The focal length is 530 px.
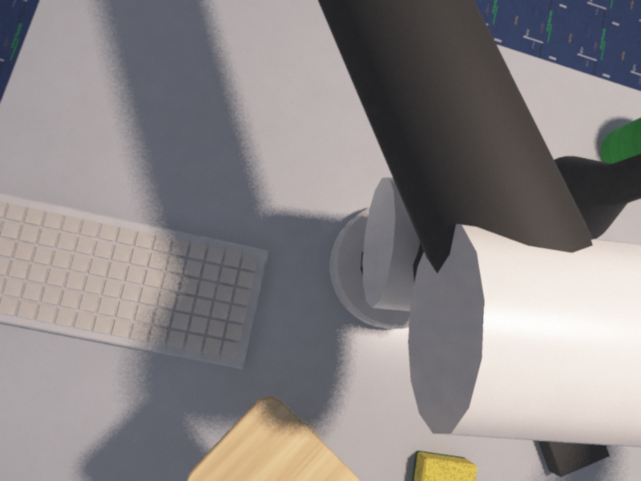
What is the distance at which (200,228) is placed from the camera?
590 mm

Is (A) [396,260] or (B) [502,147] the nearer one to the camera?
(B) [502,147]

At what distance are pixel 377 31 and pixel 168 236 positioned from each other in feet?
1.20

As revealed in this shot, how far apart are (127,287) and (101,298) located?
0.096ft

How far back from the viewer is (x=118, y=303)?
55.4 centimetres

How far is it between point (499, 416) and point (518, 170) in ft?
0.37

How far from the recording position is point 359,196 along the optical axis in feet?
2.03

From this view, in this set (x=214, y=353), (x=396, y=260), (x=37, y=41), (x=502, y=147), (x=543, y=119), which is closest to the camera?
(x=502, y=147)

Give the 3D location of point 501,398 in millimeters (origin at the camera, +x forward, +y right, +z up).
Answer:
(223, 76, -66)

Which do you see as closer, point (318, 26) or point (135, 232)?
point (135, 232)

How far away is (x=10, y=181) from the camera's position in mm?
570

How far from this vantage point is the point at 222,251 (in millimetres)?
573

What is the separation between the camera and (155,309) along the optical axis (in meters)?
0.56

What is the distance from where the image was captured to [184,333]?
1.825 ft

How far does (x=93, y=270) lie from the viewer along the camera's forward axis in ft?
1.81

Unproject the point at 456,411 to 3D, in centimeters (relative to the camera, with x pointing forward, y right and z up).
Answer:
(23.6, 6.0, -7.6)

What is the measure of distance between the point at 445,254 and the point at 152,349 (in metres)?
0.39

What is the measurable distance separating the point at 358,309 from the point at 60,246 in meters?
0.32

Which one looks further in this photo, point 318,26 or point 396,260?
point 318,26

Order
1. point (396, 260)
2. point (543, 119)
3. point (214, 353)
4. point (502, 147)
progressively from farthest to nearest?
point (543, 119), point (214, 353), point (396, 260), point (502, 147)

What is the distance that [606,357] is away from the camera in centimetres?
22.3

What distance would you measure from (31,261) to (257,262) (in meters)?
0.23

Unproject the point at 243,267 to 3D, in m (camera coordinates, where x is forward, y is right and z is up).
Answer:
(0.573, -0.084, -0.029)
